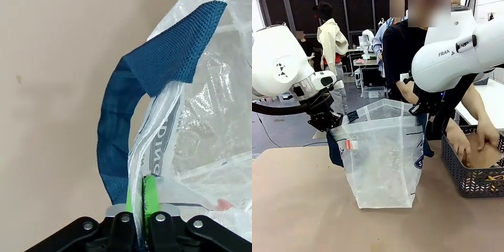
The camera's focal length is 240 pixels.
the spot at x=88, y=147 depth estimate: 37.2 cm
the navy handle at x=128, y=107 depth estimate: 14.4 cm
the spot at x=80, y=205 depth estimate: 37.8 cm
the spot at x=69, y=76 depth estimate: 35.7 cm
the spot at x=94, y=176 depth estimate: 37.7 cm
